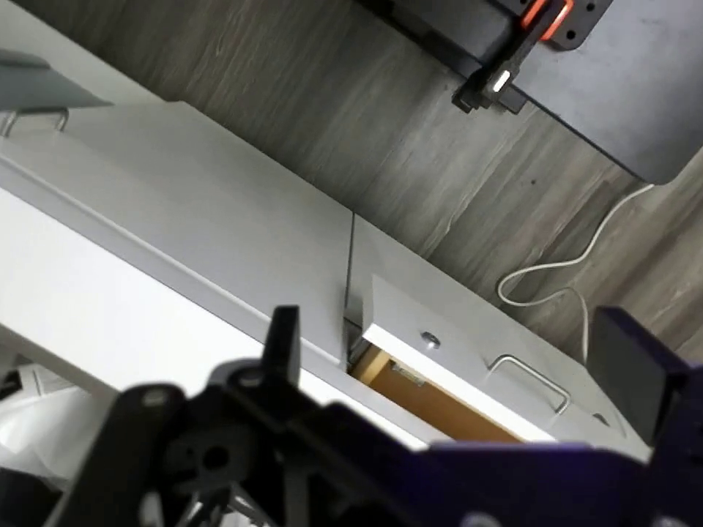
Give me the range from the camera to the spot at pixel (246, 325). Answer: 0.506 m.
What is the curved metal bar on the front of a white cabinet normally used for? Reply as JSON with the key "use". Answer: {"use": "gripping to pull something open or push it closed"}
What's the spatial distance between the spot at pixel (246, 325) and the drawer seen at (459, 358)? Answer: 0.245 m.
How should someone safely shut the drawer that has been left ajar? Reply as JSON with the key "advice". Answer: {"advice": "Push its front gently until it closes, keeping fingers clear of the gap."}
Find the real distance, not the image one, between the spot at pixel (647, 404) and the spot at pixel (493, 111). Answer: 1.227 m.
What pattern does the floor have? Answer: Grey wood grain
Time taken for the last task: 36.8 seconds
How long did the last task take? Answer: The last task took 36.8 seconds.
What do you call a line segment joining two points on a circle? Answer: A chord
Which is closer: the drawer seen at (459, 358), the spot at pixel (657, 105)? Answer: The spot at pixel (657, 105).
